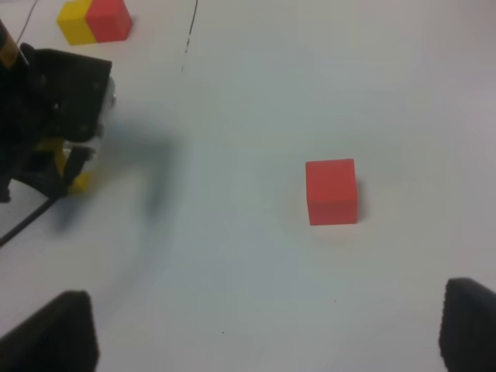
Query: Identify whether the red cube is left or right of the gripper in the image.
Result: Right, that's it.
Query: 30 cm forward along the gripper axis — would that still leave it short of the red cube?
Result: No.
